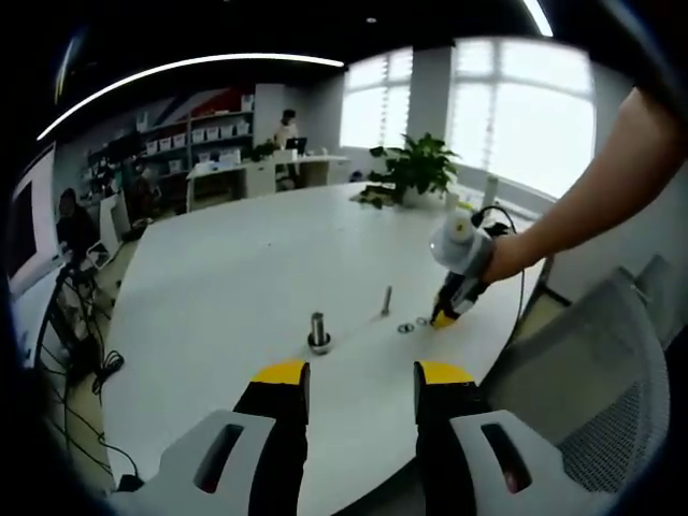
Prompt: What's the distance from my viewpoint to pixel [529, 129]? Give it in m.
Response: Roughly 1.54 meters.

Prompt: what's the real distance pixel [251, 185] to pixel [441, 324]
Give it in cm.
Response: It's about 296 centimeters.

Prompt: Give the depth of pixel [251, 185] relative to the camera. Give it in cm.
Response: It's about 262 centimeters away.

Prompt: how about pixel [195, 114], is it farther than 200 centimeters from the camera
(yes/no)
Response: yes

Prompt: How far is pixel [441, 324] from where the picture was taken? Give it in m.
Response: Close to 0.35 meters.

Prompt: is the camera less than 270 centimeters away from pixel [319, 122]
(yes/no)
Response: no

